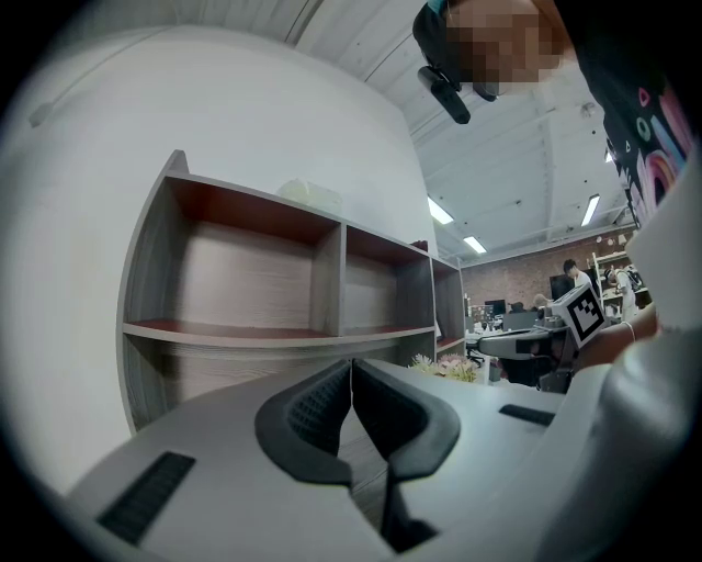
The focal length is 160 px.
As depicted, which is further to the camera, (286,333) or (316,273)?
(316,273)

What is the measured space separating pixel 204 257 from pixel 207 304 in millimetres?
95

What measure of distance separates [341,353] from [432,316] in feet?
0.91

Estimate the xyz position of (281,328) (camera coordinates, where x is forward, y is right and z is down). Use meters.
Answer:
(0.325, -0.147, 0.103)

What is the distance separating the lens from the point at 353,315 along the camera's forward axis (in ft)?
1.49

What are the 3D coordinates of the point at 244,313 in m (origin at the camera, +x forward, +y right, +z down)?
(0.299, -0.219, 0.068)

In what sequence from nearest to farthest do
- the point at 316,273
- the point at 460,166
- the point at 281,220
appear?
the point at 281,220 → the point at 316,273 → the point at 460,166

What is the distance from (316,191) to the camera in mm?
321

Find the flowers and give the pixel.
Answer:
[450,368]

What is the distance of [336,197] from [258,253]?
21.3 centimetres

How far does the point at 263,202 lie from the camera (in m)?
0.23

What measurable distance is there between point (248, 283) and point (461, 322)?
2.490ft

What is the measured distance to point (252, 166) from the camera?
320mm

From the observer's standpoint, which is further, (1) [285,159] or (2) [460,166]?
(2) [460,166]

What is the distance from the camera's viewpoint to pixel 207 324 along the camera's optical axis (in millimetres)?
251

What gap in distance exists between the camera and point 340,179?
18.86 inches

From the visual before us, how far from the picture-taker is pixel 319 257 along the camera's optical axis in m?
0.37

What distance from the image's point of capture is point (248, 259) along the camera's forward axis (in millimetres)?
319
